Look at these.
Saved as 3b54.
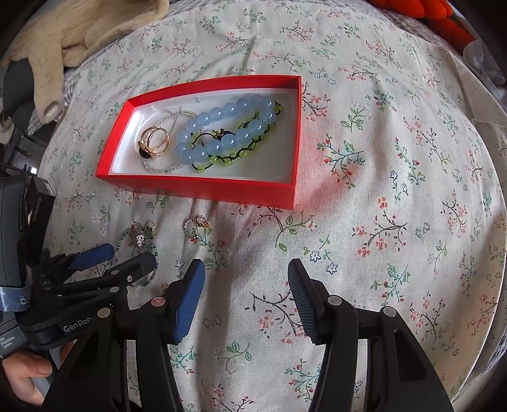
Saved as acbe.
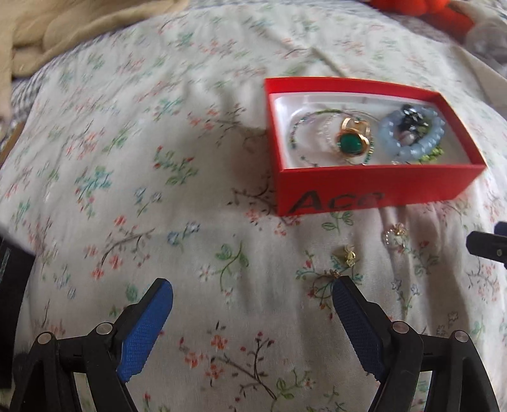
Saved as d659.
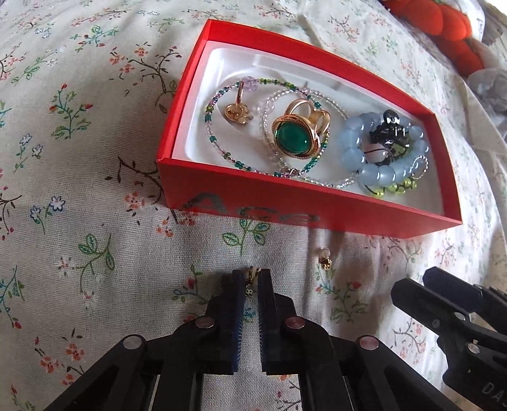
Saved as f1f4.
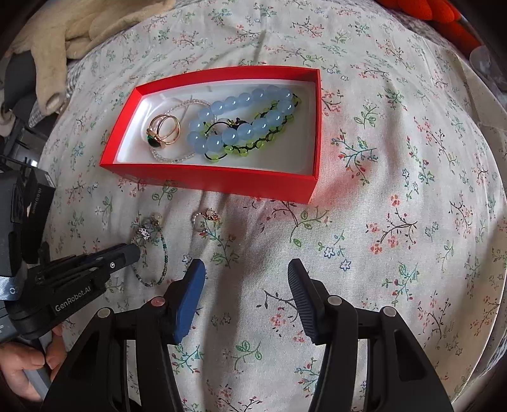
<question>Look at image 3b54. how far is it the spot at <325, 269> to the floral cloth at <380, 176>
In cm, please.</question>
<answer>9.6</answer>
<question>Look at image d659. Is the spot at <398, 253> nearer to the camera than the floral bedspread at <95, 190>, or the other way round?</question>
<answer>floral bedspread at <95, 190></answer>
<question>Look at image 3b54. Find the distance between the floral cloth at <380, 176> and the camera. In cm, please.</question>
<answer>14.4</answer>
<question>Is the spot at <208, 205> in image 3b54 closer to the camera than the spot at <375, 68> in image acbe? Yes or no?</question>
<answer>yes</answer>
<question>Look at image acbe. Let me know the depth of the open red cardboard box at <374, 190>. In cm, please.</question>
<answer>14.1</answer>
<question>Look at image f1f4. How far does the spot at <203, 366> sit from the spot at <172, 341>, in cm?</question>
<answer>11.7</answer>
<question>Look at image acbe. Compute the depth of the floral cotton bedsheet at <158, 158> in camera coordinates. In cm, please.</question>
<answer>18.9</answer>
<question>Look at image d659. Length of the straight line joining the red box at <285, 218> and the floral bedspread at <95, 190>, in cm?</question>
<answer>10.3</answer>
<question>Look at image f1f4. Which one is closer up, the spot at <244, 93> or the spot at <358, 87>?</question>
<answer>spot at <244, 93></answer>
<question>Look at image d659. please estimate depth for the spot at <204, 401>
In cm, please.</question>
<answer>9.2</answer>
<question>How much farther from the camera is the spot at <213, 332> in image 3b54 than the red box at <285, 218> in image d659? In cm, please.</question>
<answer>2.3</answer>
